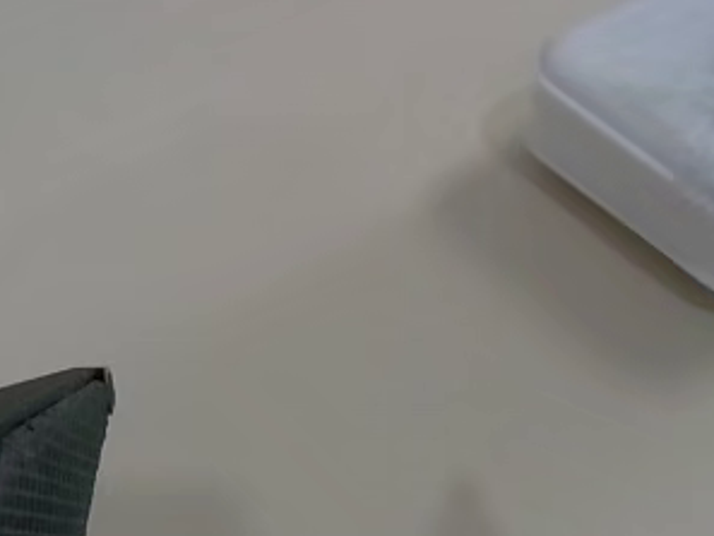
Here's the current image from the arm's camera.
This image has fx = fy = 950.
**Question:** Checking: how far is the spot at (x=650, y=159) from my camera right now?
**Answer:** Around 0.197 m.

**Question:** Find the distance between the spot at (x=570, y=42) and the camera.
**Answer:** Around 0.219 m.

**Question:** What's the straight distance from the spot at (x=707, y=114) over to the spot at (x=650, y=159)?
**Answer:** Around 0.017 m.

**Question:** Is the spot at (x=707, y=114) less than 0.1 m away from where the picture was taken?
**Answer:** No.

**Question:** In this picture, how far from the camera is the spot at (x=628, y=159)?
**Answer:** Around 0.201 m.

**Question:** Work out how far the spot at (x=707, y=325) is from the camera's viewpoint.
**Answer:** Around 0.192 m.

